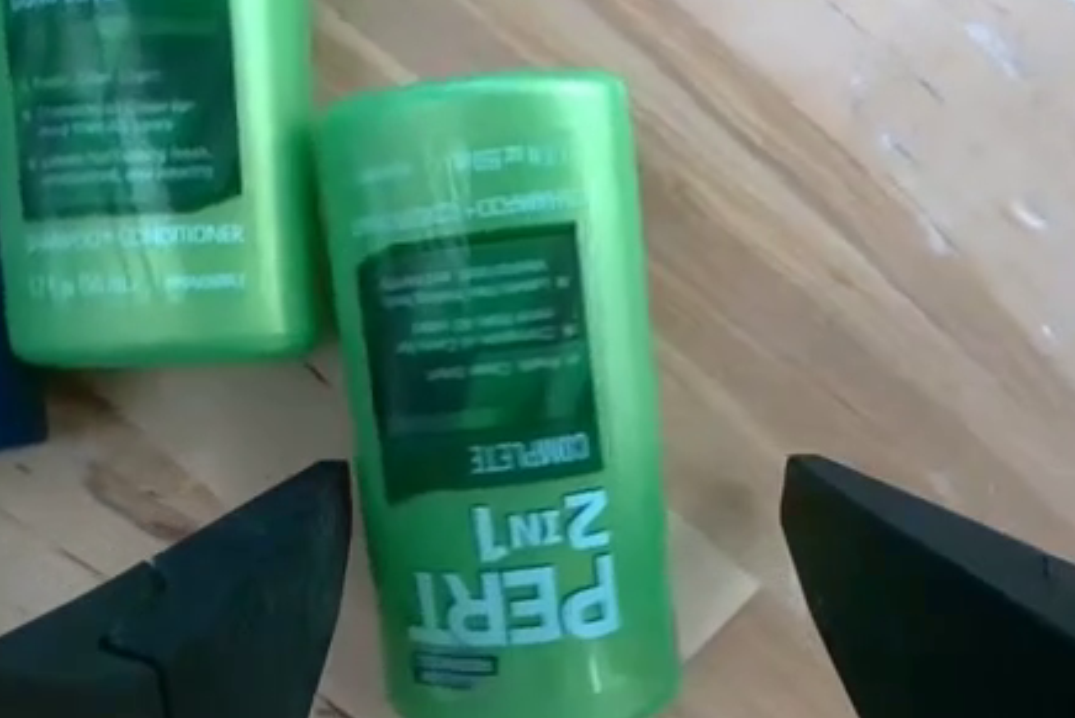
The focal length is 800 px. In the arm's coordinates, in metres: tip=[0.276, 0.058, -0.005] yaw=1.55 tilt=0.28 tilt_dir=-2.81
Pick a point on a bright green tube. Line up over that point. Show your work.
Bright green tube: pixel (477, 166)
Where the gripper would land: (583, 485)
Offset right in the picture ≈ -0.011 m
Offset up in the picture ≈ 0.040 m
Picture right, in the arm's axes = (cos(yaw), sin(yaw)) = (cos(1.55), sin(1.55)) = (0.021, 1.000)
Picture up, in the arm's axes = (-sin(yaw), cos(yaw)) = (-1.000, 0.021)
Move = offset right × picture right + offset up × picture up = -0.011 × (0.021, 1.000) + 0.040 × (-1.000, 0.021) = (-0.040, -0.010) m
Target = tip + move = (0.276, 0.058) + (-0.040, -0.010) = (0.236, 0.048) m
Distance to move = √((-0.040)² + (-0.010)²) = 0.041 m
Lined up before the move (within 0.02 m)? 0.041 ≥ 0.02, so no
